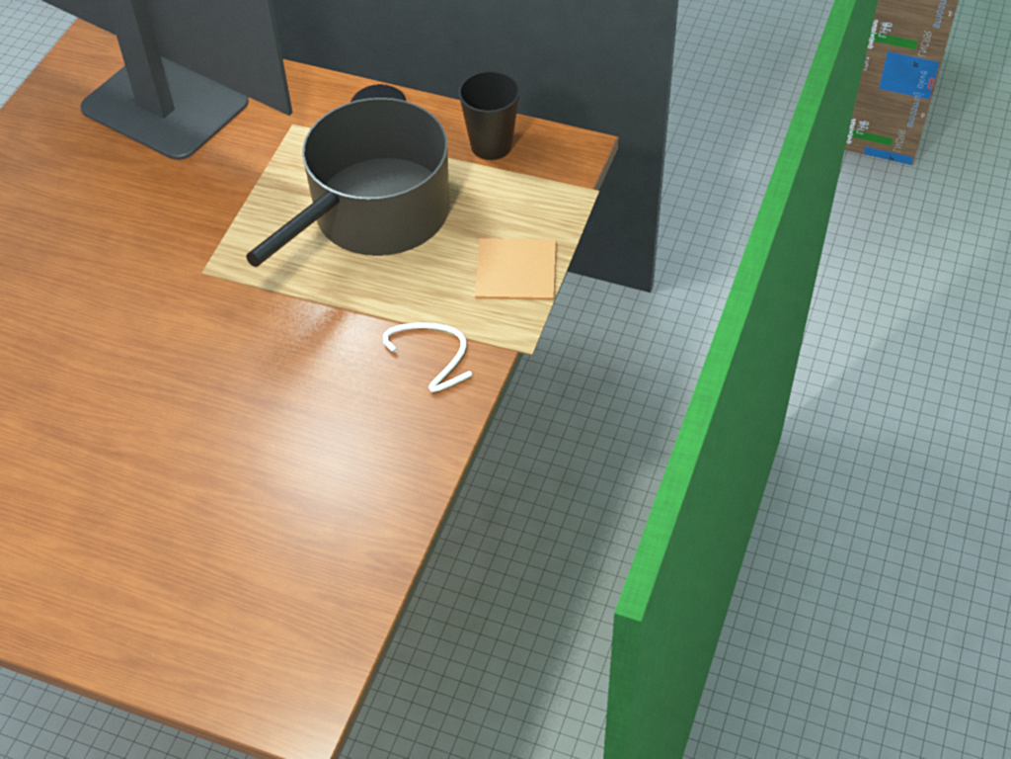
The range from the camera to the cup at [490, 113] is 2.03 m.
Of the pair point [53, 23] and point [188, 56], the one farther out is point [53, 23].
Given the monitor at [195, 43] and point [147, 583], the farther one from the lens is the monitor at [195, 43].
